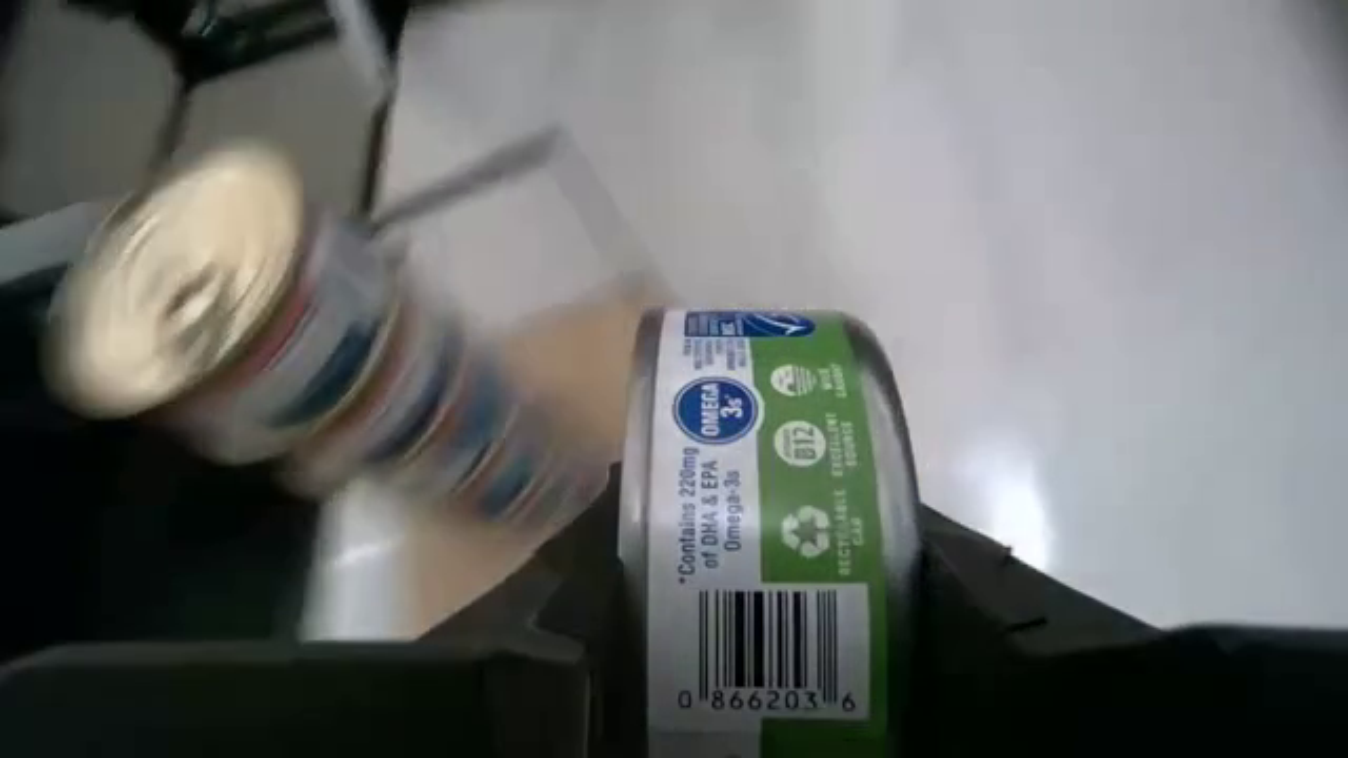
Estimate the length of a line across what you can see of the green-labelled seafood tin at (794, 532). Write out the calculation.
Actual size ≈ 3.4 cm
Edge pixels: (620, 532), (917, 532)
Apparent size = 917 - 620 = 297 px
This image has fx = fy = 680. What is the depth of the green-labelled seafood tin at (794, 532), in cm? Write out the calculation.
Distance from the camera = focal length × actual size / apparent size = 680 × 3.4 / 297 = 7.8 cm
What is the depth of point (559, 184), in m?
0.571
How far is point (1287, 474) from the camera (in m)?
0.354
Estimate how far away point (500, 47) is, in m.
0.663
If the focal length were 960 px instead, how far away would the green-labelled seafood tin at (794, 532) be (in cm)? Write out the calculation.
Distance from the camera = focal length × actual size / apparent size = 960 × 3.4 / 297 = 11.0 cm
